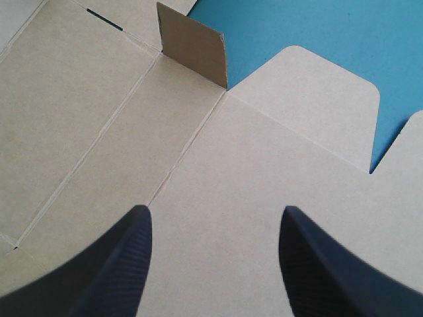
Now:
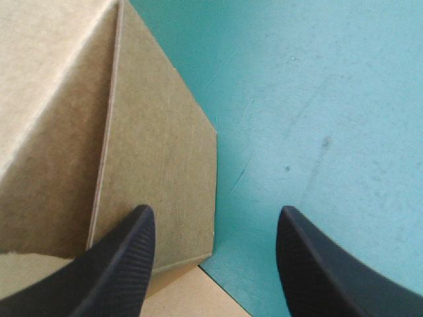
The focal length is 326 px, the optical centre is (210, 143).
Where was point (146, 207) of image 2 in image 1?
on the gripper
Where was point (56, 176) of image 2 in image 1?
moved
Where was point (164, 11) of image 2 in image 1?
[221, 15]
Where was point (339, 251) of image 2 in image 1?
on the gripper
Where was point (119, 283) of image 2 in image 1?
on the gripper
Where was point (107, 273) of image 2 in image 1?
on the gripper
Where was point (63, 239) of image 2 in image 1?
moved
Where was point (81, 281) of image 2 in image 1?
on the gripper
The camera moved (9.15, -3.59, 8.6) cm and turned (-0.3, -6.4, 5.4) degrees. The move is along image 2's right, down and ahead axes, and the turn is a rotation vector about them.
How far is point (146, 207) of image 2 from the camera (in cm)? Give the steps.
Match in image 1: it moves with the camera, so can't triangulate
Depth by eye ≈ 11.5 cm
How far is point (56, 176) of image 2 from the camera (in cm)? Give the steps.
Match in image 1: it moved, so can't triangulate
Depth by eye ≈ 9.8 cm
